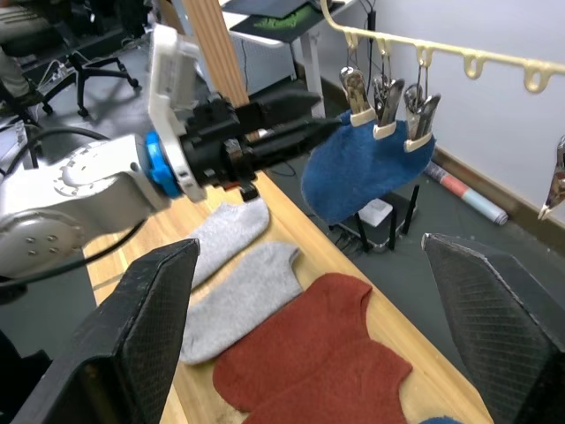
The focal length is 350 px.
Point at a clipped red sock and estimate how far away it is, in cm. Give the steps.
Position in the image: (287, 348)
Endpoints: (215, 388), (371, 290)
Span in pixels = √((371 − 215)² + (388 − 290)²) = 184 px
True span ≈ 18.7 cm
Depth = focal length × true span / span in pixels = 350 × 18.7 / 184 = 35.6 cm
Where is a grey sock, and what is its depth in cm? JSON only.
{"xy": [234, 225], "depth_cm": 46.9}
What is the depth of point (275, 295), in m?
0.39
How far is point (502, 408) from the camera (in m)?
0.07
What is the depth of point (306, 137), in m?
0.25
